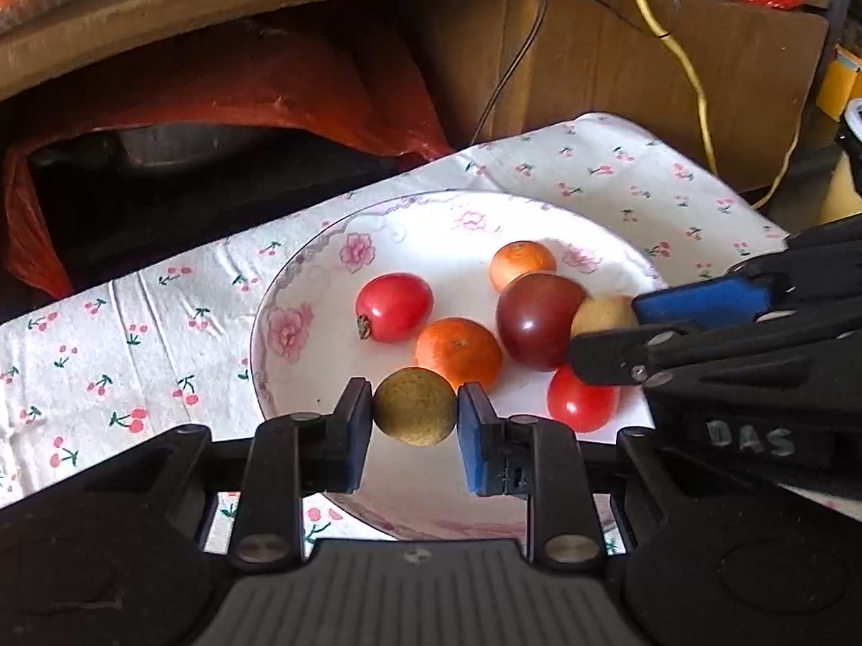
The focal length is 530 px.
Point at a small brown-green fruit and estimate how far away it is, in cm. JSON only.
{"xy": [415, 407], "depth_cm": 14.0}
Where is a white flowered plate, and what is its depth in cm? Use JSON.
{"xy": [300, 317], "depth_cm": 22.0}
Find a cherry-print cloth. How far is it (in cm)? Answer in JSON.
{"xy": [61, 388], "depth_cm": 20.0}
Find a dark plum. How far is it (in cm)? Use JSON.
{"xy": [537, 321], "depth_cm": 19.8}
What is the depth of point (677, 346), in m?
0.117
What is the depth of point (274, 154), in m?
0.382
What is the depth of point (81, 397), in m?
0.198
